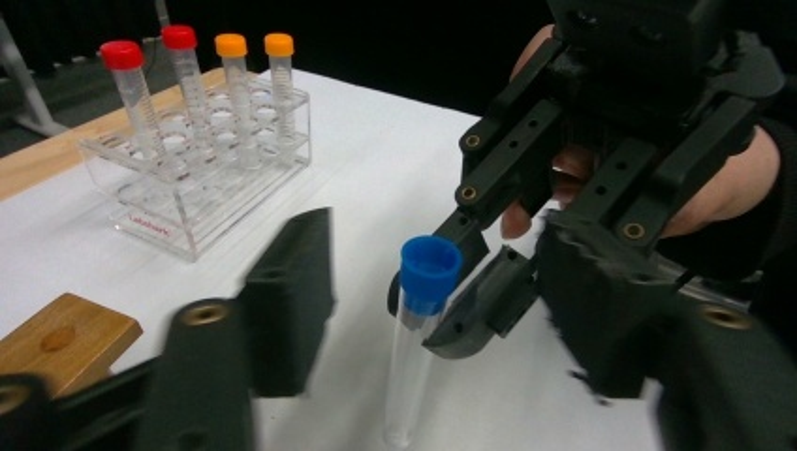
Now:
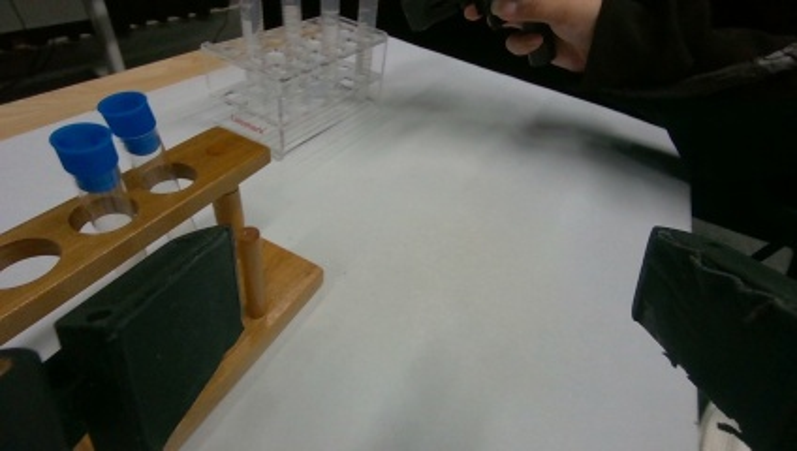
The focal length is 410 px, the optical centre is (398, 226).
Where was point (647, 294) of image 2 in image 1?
on the gripper
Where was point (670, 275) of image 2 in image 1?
on the gripper
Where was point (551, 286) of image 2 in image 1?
[518, 392]
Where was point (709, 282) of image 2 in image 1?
on the gripper
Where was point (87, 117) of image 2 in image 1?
out of view
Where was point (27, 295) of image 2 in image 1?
out of view
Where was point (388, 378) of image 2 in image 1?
out of view
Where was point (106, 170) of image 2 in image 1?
out of view
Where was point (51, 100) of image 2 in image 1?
out of view
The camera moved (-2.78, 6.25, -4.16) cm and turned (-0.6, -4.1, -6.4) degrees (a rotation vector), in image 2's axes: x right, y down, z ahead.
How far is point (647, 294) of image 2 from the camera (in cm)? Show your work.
Same point in image 1: it moves with the camera, so can't triangulate
Depth by eye ≈ 8.1 cm
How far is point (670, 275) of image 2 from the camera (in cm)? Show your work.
Same point in image 1: it moves with the camera, so can't triangulate
Depth by eye ≈ 7.5 cm
